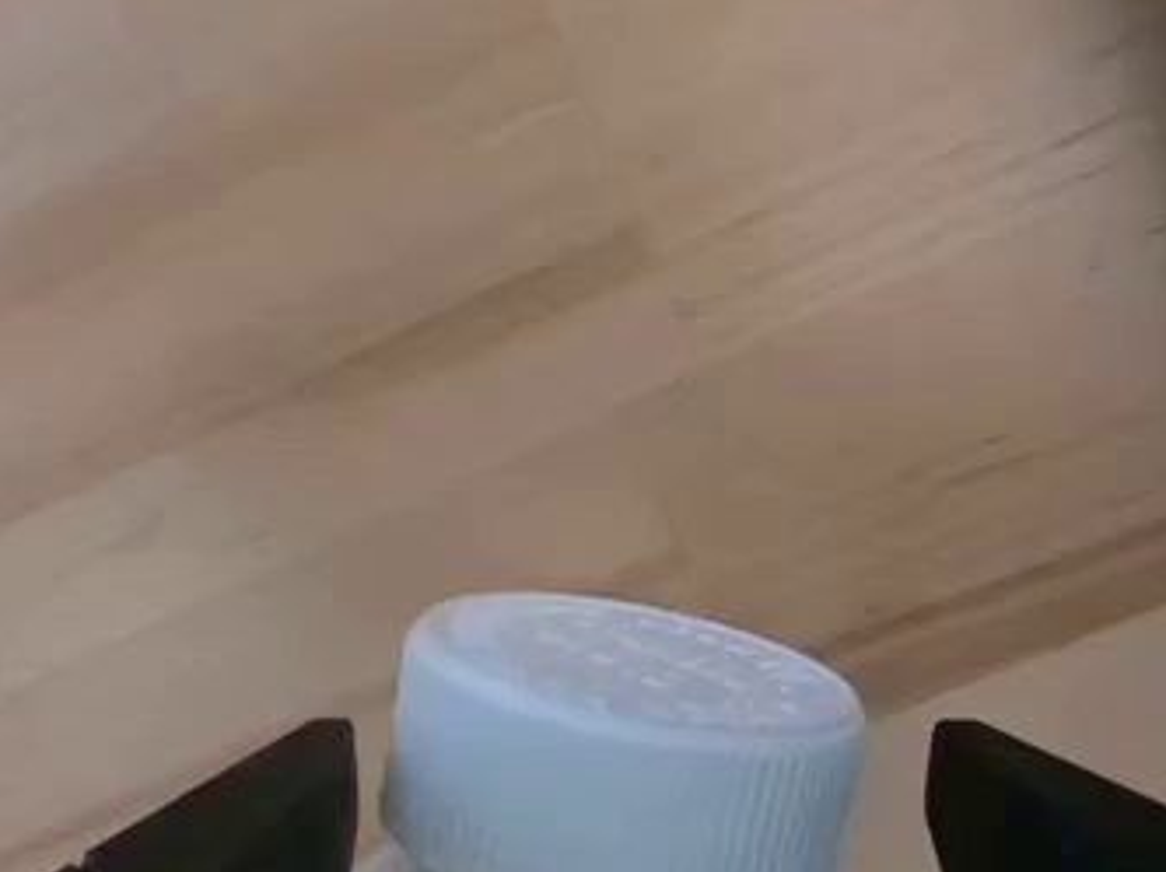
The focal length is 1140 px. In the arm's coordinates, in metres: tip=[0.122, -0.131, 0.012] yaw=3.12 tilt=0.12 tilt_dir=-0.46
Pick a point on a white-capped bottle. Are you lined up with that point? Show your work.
White-capped bottle: at (611, 821)
Spot straight below the gripper: (657, 764)
Offset right in the image ~ -0.003 m
Offset up in the image ~ 0.003 m
Image right, in the arm's axes = (cos(yaw), sin(yaw)) = (cos(3.12), sin(3.12)) = (-1.000, 0.022)
Image up, in the arm's axes = (-sin(yaw), cos(yaw)) = (-0.022, -1.000)
Move = offset right * image right + offset up * image up = -0.003 * (-1.000, 0.022) + 0.003 * (-0.022, -1.000) = (0.003, -0.003) m
Target = tip + move = (0.122, -0.131) + (0.003, -0.003) = (0.125, -0.134) m
Distance to move = sqrt(0.003**2 + (-0.003)**2) = 0.004 m
Lined up (within 0.02 m)? 0.004 < 0.02, so yes
